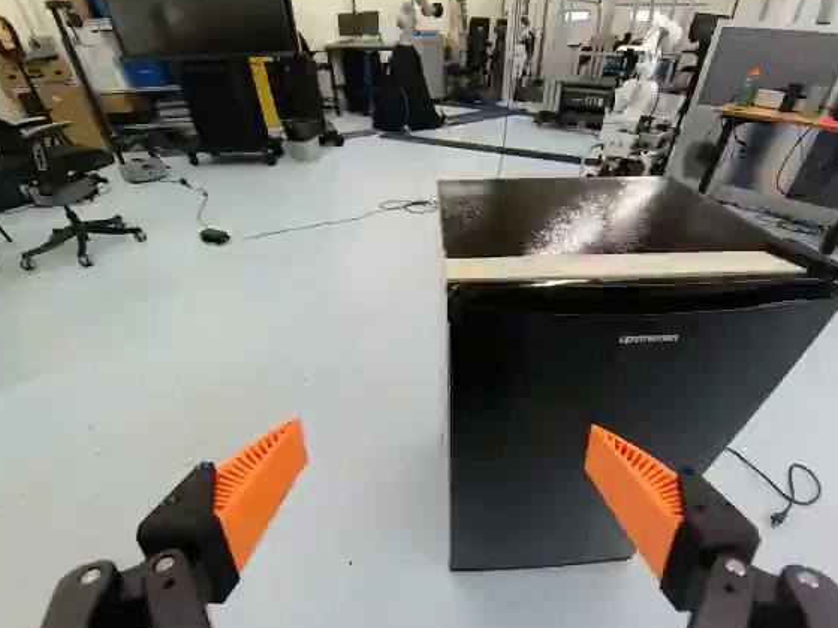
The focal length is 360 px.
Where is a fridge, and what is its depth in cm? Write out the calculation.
Position in the image: (555, 383)
Edges: (448, 376), (793, 365)
Size in pixels = √((793 - 448)² + (376 - 365)²) = 345 px
True size ≈ 45.9 cm
Distance from the camera = focal length × true size / size in pixels = 360 × 45.9 / 345 = 47.9 cm
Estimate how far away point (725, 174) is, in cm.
290.5
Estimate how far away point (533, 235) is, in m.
0.494
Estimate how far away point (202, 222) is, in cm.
261.9
